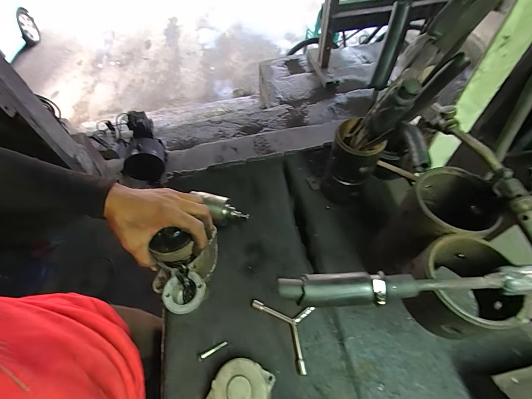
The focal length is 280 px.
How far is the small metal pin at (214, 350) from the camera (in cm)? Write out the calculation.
Opposite edges: (198, 359), (227, 341)
True span: about 5.6 cm
Apparent span = sqrt((227 - 198)^2 + (359 - 341)^2) = 34 px
Depth = focal length * true span / apparent span = 280 * 5.6 / 34 = 46.1 cm
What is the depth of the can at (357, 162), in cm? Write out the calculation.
Opposite edges: (362, 119), (326, 197)
True span: about 16.1 cm
Apparent span = sqrt((362 - 326)^2 + (197 - 119)^2) = 86 px
Depth = focal length * true span / apparent span = 280 * 16.1 / 86 = 52.4 cm
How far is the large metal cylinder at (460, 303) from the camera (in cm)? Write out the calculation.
Opposite edges: (403, 302), (527, 302)
True span: about 13.1 cm
Apparent span = 527 - 403 = 124 px
Depth = focal length * true span / apparent span = 280 * 13.1 / 124 = 29.6 cm
